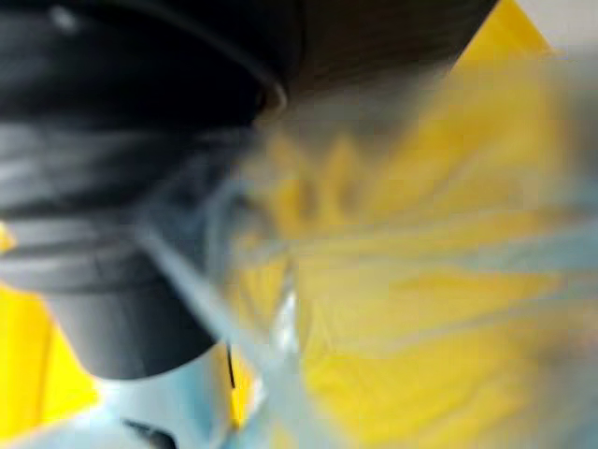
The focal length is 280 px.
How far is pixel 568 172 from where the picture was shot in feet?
0.531

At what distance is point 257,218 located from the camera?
0.399 feet

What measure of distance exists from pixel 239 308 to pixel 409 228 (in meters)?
0.096

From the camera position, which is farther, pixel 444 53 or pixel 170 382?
pixel 444 53

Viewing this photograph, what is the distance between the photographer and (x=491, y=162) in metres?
0.164

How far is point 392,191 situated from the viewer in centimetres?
15.0

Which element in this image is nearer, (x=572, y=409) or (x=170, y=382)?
(x=170, y=382)

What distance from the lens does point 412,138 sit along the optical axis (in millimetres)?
154

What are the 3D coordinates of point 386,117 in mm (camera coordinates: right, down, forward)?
(50, -62, 148)

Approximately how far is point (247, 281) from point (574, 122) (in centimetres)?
22.5

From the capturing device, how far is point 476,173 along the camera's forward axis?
160 millimetres

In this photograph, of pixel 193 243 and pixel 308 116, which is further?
pixel 308 116

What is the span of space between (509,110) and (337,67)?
0.177m

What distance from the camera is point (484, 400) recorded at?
0.124 meters

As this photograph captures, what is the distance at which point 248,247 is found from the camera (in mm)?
118

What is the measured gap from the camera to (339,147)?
0.137 m

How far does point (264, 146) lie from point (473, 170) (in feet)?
0.402

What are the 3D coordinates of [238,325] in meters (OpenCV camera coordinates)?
(-0.022, 0.037, 0.115)

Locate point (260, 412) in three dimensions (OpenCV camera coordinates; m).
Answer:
(-0.009, 0.049, 0.078)

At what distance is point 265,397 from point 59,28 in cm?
11.3

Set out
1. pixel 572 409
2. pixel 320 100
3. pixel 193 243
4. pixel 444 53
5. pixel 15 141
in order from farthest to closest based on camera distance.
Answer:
1. pixel 572 409
2. pixel 320 100
3. pixel 444 53
4. pixel 193 243
5. pixel 15 141

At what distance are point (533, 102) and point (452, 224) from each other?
120 mm

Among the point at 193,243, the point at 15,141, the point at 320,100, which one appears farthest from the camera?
the point at 320,100
